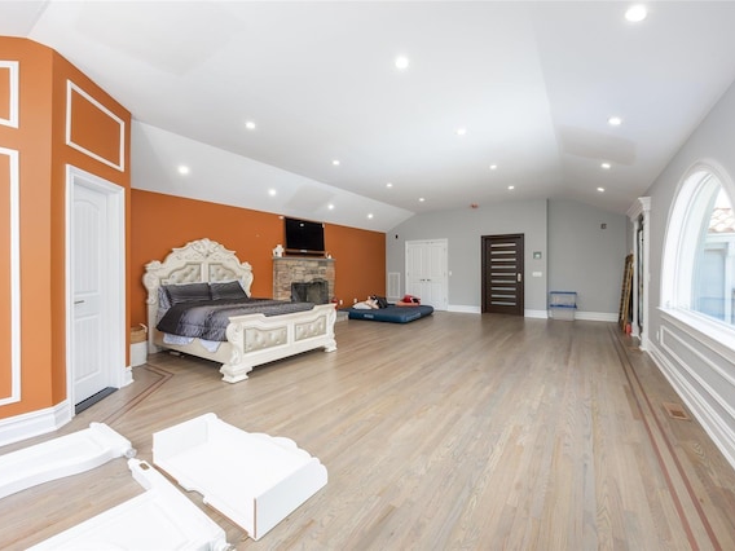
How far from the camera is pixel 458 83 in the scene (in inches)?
110

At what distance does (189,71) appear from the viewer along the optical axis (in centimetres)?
276

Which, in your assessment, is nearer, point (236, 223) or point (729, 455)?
point (729, 455)

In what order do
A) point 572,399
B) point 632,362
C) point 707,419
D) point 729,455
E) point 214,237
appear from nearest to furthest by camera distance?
point 729,455 → point 707,419 → point 572,399 → point 632,362 → point 214,237

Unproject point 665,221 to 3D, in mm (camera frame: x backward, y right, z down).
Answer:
(-3648, 3443, -617)

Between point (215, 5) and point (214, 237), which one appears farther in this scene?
point (214, 237)

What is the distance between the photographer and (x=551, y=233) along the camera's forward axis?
7.74 m

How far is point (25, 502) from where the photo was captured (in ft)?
5.79

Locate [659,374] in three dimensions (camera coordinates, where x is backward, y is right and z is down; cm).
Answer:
(-357, 329, 112)

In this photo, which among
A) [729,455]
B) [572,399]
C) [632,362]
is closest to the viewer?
[729,455]

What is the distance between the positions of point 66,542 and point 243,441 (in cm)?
87

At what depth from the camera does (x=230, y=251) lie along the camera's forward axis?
5813mm

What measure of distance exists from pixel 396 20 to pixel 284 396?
3.10m

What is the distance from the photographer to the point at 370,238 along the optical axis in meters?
9.42

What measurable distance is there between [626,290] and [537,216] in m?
2.50

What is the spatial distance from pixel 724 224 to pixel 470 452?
3.12m

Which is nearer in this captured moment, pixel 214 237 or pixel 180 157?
pixel 180 157

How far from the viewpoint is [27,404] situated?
96.1 inches

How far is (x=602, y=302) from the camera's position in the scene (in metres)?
7.21

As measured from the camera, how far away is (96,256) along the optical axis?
3176 millimetres

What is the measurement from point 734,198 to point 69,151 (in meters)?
4.78

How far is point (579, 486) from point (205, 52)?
12.3 feet

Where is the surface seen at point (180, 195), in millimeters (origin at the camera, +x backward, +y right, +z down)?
(-5215, -2897, -1237)
